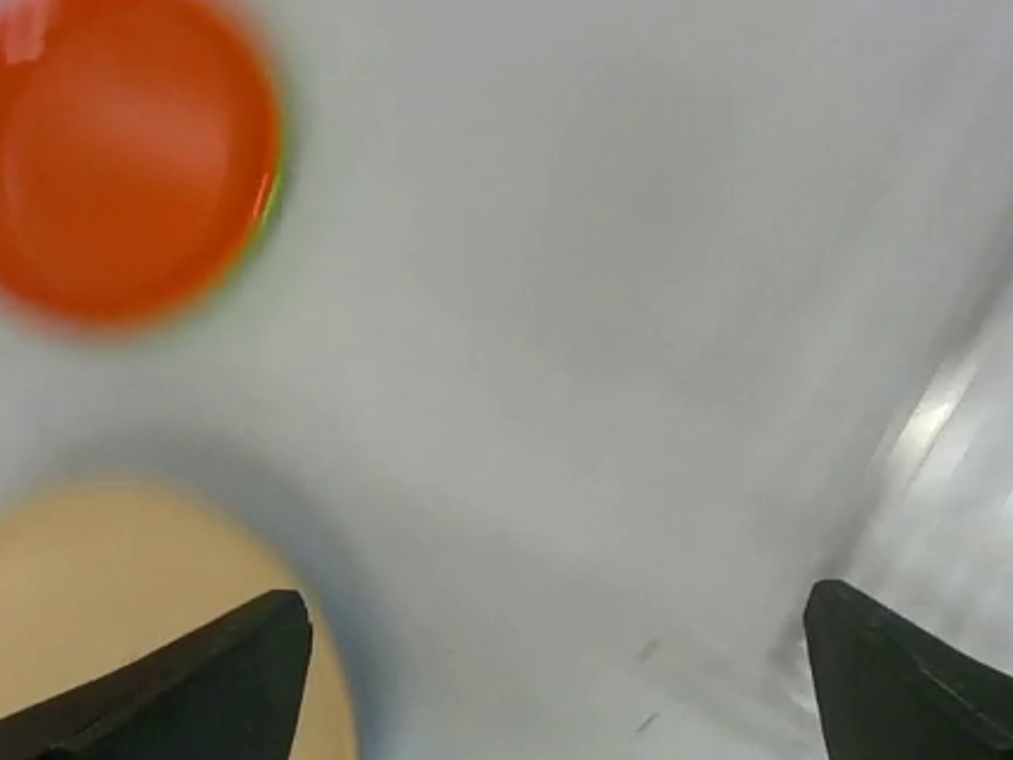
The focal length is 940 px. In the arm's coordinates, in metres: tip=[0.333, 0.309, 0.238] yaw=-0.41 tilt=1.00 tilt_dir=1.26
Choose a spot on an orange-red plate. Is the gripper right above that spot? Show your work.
Orange-red plate: at (102, 131)
Where the gripper would land: (662, 595)
Gap right in the image ≈ -0.236 m
Gap up in the image ≈ 0.201 m
Image right, in the arm's axes = (cos(yaw), sin(yaw)) = (cos(-0.41), sin(-0.41)) = (0.917, -0.399)
Image up, in the arm's axes = (-sin(yaw), cos(yaw)) = (0.399, 0.917)
Move = gap right × image right + gap up × image up = -0.236 × (0.917, -0.399) + 0.201 × (0.399, 0.917) = (-0.136, 0.278) m
New position = tip + move = (0.333, 0.309) + (-0.136, 0.278) = (0.197, 0.587) m
Length of the move = √((-0.136)² + 0.278²) = 0.309 m
Lined up (within 0.02 m)? 0.309 ≥ 0.02, so no
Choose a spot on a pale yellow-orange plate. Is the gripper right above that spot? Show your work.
Pale yellow-orange plate: at (102, 569)
Where the gripper would land: (662, 595)
Gap right in the image ≈ -0.233 m
Gap up in the image ≈ 0.013 m
Image right, in the arm's axes = (cos(yaw), sin(yaw)) = (cos(-0.41), sin(-0.41)) = (0.917, -0.399)
Image up, in the arm's axes = (-sin(yaw), cos(yaw)) = (0.399, 0.917)
Move = gap right × image right + gap up × image up = -0.233 × (0.917, -0.399) + 0.013 × (0.399, 0.917) = (-0.208, 0.105) m
New position = tip + move = (0.333, 0.309) + (-0.208, 0.105) = (0.125, 0.414) m
Length of the move = √((-0.208)² + 0.105²) = 0.233 m
Lined up (within 0.02 m)? 0.233 ≥ 0.02, so no
